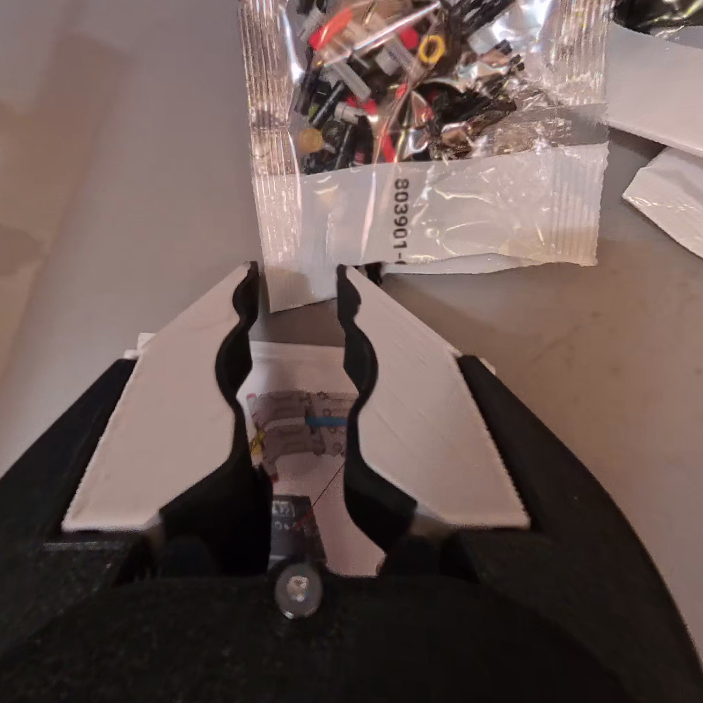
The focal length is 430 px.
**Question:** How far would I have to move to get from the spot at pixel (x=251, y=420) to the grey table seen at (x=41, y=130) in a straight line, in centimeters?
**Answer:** 14.3 cm

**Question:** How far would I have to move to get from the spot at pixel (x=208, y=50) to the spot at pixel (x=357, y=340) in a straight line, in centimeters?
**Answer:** 14.7 cm

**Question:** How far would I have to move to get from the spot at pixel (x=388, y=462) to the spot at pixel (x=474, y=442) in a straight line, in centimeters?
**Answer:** 1.6 cm

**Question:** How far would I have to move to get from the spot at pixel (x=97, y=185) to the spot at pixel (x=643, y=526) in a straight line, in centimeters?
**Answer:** 23.1 cm

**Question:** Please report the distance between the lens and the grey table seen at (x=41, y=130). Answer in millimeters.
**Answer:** 152 mm

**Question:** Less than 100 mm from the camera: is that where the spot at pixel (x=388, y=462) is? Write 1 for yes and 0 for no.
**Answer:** 1

